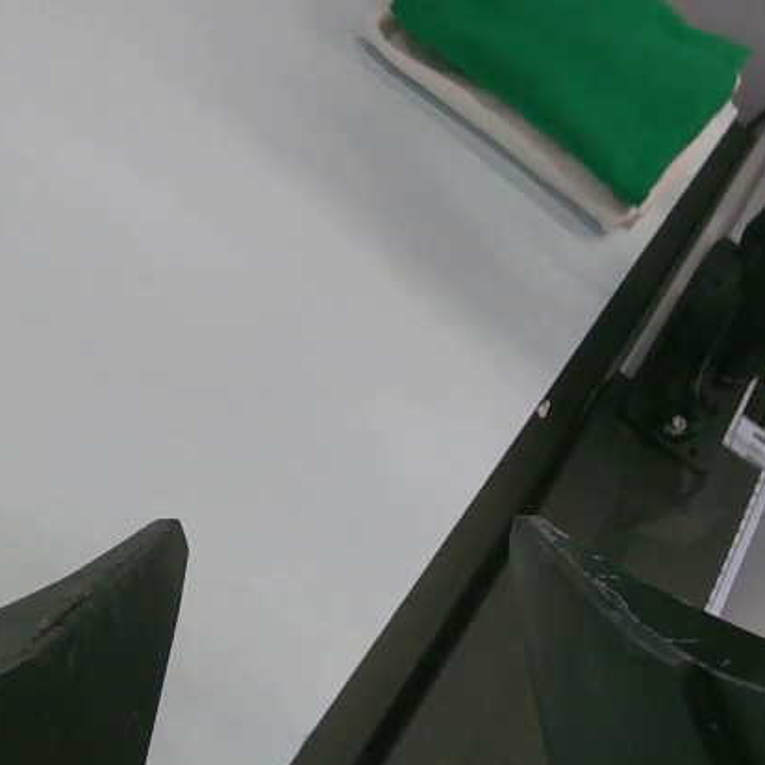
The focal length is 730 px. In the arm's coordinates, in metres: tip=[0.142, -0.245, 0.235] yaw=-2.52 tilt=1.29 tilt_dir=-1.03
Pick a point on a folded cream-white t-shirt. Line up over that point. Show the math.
Folded cream-white t-shirt: at (504, 126)
Spot straight below the gripper: (229, 663)
Offset right in the picture ≈ 0.167 m
Offset up in the picture ≈ 0.364 m
Picture right, in the arm's axes = (cos(yaw), sin(yaw)) = (cos(-2.52), sin(-2.52)) = (-0.813, -0.582)
Picture up, in the arm's axes = (-sin(yaw), cos(yaw)) = (0.582, -0.813)
Move = offset right · picture right + offset up · picture up = 0.167 · (-0.813, -0.582) + 0.364 · (0.582, -0.813) = (0.076, -0.393) m
Goal = tip + move = (0.142, -0.245) + (0.076, -0.393) = (0.218, -0.638) m
Distance to move = √(0.076² + (-0.393)²) = 0.400 m
Lined up before the move (within 0.02 m)? 0.400 ≥ 0.02, so no
